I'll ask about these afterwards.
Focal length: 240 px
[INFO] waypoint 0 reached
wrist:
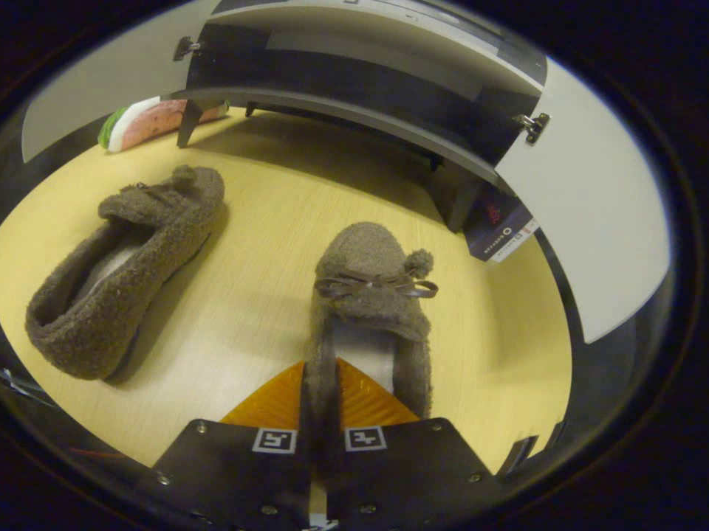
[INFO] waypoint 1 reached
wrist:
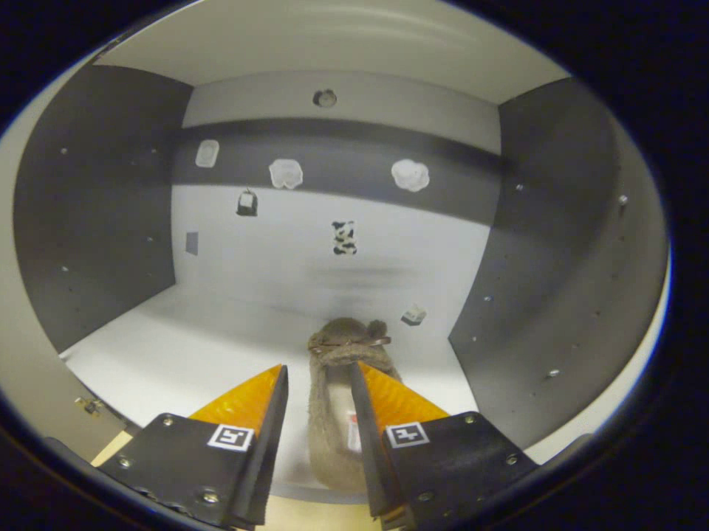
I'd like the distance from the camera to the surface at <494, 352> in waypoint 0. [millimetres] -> 221 mm.
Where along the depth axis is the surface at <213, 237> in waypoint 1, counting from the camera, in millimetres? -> 320 mm.
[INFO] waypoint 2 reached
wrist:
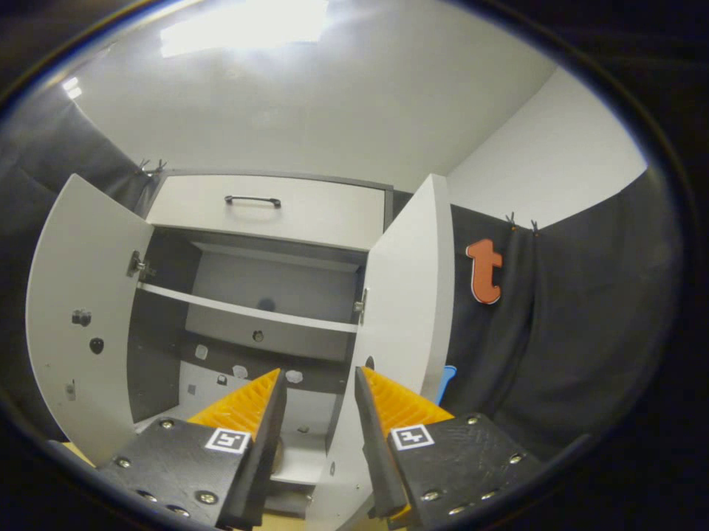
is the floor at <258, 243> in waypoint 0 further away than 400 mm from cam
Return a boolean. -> False
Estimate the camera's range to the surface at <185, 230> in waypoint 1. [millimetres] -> 317 mm.
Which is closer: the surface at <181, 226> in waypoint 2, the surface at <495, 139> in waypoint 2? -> The surface at <181, 226> in waypoint 2.
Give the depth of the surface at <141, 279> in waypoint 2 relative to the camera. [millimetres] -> 357 mm.
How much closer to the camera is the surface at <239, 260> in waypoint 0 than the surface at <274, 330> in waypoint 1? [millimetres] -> 122 mm.
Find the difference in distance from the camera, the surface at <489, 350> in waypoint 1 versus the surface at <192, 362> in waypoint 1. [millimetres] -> 37 mm.
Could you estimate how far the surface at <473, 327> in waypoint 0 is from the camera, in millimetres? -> 231 mm.
